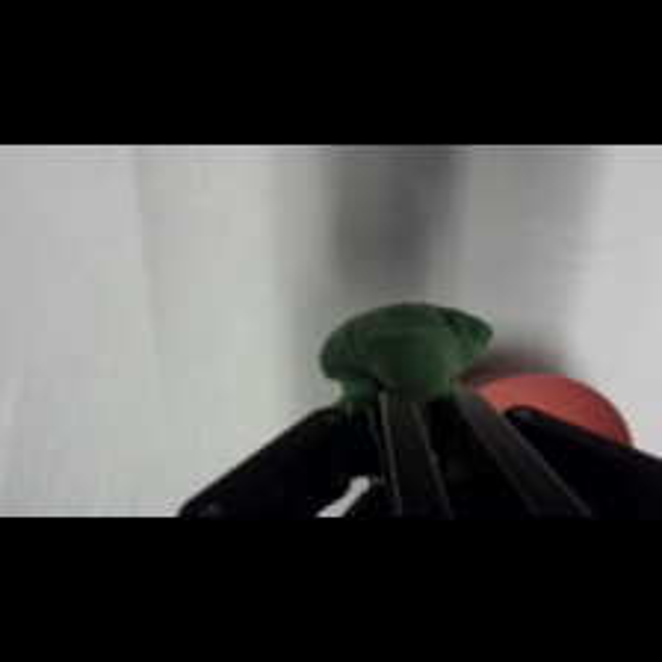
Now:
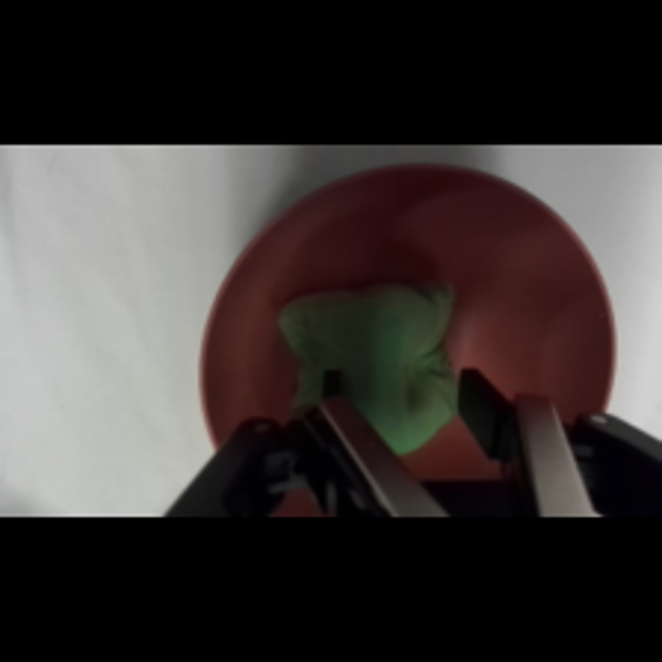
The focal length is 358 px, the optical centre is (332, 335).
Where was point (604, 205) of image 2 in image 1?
[627, 359]
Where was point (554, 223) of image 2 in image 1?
[595, 394]
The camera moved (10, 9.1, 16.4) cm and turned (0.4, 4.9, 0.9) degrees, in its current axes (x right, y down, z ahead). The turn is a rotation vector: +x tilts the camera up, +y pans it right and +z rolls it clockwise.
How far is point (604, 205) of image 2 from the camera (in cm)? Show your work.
Match in image 1: (627, 359)
Lens distortion: small
Corrected for the turn = (627, 359) rotated by (-0.4, -4.9, -0.9) degrees = (579, 356)
Disparity in y = 356 - 205 = 151 px
Pixels from centre = 356 - 335 = 21 px
Depth = (focal length · move down - pixels from centre · move ahead) / disparity = (358 · 9.1 - 21 · 16.4) / 151 = (3257.8 - 344.4) / 151 = 2913.4 / 151 = 19.3 cm
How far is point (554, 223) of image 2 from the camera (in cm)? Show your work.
Match in image 1: (595, 394)
Lens distortion: small
Corrected for the turn = (595, 394) rotated by (-0.4, -4.9, -0.9) degrees = (552, 390)
Disparity in y = 390 - 223 = 167 px
Pixels from centre = 390 - 335 = 55 px
Depth = (focal length · move down - pixels from centre · move ahead) / disparity = (358 · 9.1 - 55 · 16.4) / 167 = (3257.8 - 902) / 167 = 2355.8 / 167 = 14.1 cm
